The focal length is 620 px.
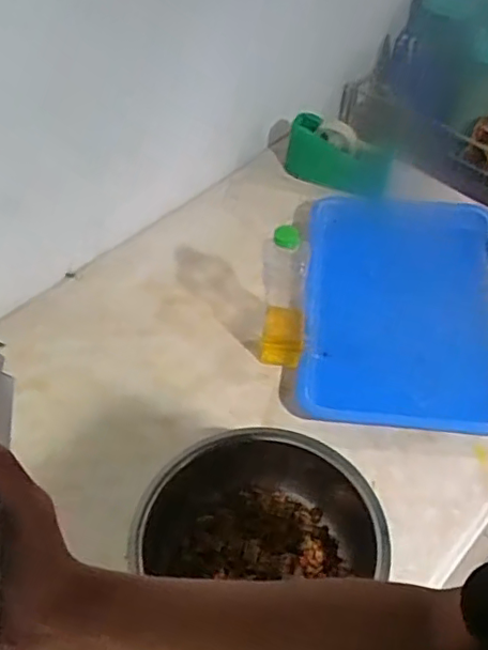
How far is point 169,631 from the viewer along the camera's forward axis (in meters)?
0.374

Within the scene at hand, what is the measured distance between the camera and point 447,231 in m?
1.083

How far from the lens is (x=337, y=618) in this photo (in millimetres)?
391

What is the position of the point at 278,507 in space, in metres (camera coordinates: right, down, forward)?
(0.045, 0.235, 0.787)

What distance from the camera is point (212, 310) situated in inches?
40.50

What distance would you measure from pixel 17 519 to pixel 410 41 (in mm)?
1260

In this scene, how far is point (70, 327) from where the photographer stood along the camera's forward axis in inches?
39.87

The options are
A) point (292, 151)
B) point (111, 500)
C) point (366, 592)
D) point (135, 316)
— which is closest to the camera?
point (366, 592)

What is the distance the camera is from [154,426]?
2.970ft

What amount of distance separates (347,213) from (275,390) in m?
0.384

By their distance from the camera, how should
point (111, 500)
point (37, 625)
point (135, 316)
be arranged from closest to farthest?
1. point (37, 625)
2. point (111, 500)
3. point (135, 316)

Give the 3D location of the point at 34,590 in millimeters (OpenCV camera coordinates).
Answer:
(-120, 152, 349)

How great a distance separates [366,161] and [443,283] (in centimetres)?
27.6

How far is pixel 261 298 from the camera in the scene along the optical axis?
103.1 centimetres

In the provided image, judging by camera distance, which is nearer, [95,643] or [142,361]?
[95,643]

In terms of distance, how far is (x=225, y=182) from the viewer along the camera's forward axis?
3.861 ft

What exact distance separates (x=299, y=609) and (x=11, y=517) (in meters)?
0.189

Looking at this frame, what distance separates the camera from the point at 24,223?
1.026 metres

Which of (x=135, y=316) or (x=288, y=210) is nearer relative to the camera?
(x=135, y=316)

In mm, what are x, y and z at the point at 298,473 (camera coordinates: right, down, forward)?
(71, 195, 805)

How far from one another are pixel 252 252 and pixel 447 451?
0.537m

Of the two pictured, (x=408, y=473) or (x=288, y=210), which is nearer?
(x=408, y=473)

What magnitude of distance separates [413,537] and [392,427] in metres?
0.155
